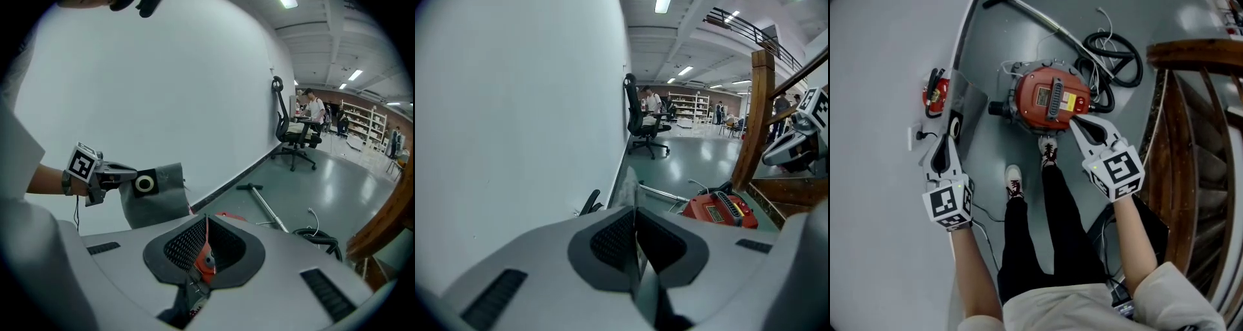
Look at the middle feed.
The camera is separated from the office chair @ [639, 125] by 137.0 cm.
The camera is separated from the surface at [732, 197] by 30.2 cm.
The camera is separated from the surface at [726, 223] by 22.3 cm.
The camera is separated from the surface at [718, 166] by 122.4 cm.
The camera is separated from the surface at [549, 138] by 25.2 cm.
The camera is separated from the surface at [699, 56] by 211.3 cm.
